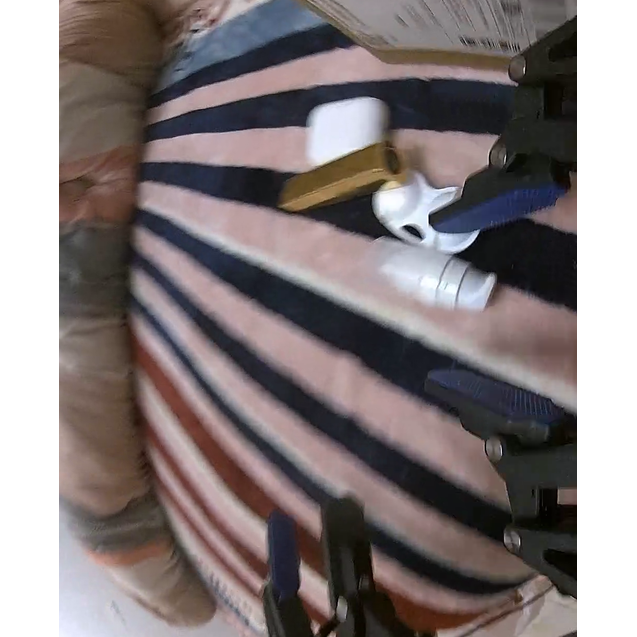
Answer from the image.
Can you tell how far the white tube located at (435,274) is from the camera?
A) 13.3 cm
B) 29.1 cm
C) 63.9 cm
A) 13.3 cm
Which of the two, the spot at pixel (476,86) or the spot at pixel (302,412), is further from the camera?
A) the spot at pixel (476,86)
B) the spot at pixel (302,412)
B) the spot at pixel (302,412)
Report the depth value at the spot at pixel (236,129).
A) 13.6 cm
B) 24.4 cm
B) 24.4 cm
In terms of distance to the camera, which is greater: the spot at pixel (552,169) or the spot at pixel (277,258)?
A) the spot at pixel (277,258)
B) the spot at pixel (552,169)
A) the spot at pixel (277,258)
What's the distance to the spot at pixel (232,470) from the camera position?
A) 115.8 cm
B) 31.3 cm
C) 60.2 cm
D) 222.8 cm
B) 31.3 cm
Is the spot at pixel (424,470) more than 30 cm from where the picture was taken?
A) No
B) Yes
A) No
